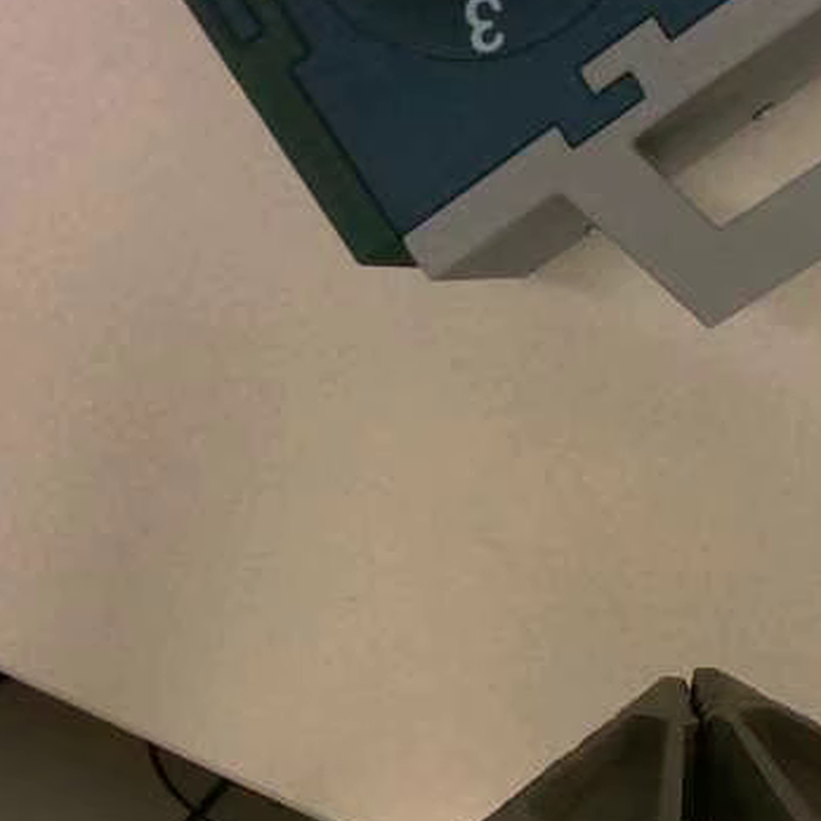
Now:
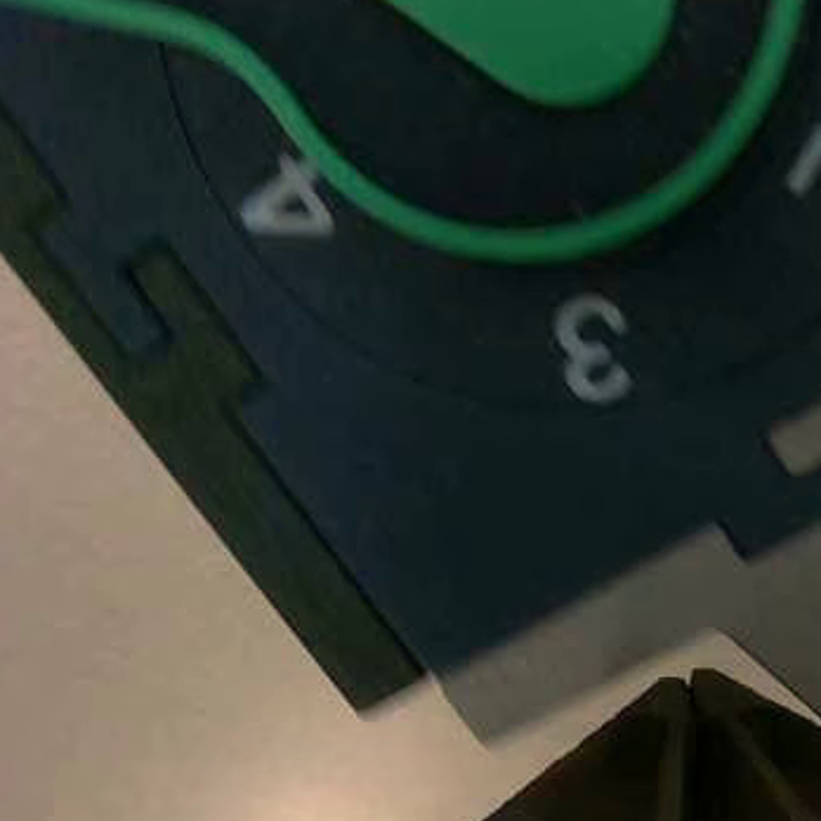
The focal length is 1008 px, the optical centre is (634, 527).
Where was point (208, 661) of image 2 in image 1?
[336, 419]
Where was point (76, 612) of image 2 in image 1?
[242, 390]
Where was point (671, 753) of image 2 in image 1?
on the gripper
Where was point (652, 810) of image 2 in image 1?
on the gripper
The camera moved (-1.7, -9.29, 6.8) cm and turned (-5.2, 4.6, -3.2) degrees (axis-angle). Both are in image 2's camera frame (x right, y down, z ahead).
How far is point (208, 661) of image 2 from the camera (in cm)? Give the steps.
Same point in image 1: (336, 419)
Lens distortion: small
With the camera's turn undone = (336, 419) rotated by (5.2, -4.6, 3.2) degrees = (250, 301)
Disparity in y = 301 - 661 = -360 px
Pixels from centre = 301 - 527 = -226 px
Depth = (focal length · move down - pixels from centre · move ahead) / disparity = (1008 · (-9.29) - (-226) · 6.8) / (-360) = (-9364.32 - (-1536.8)) / (-360) = -7827.52 / (-360) = 21.7 cm
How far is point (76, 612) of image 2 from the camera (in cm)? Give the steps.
Same point in image 1: (242, 390)
Lens distortion: small
With the camera's turn undone = (242, 390) rotated by (5.2, -4.6, 3.2) degrees = (149, 263)
Disparity in y = 263 - 612 = -349 px
Pixels from centre = 263 - 527 = -264 px
Depth = (focal length · move down - pixels from centre · move ahead) / disparity = (1008 · (-9.29) - (-264) · 6.8) / (-349) = (-9364.32 - (-1795.2)) / (-349) = -7569.12 / (-349) = 21.7 cm
